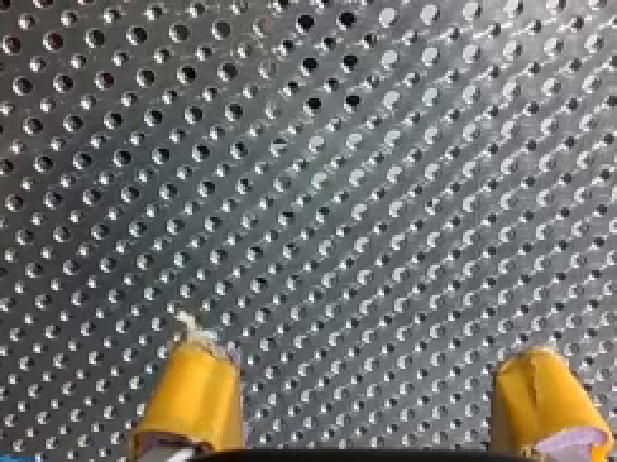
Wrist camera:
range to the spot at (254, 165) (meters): 0.400
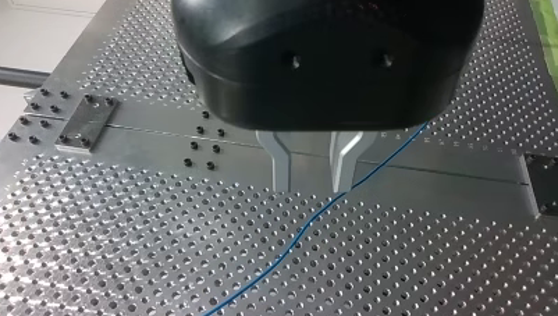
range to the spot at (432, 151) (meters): 0.585
